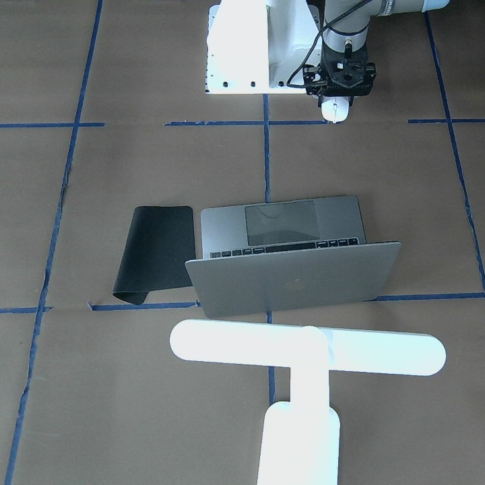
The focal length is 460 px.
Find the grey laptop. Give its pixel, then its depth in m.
(285, 257), 0.652 m
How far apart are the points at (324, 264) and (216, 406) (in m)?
0.30
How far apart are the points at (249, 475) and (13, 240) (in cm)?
59.8
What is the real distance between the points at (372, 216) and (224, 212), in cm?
28.8
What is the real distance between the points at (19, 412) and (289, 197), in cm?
58.9
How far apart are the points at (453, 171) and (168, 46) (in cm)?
70.2
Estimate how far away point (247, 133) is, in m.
0.98
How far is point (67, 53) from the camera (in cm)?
105.7
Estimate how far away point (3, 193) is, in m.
0.90
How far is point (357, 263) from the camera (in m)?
0.69
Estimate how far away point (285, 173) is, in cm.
94.9
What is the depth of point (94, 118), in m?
0.98
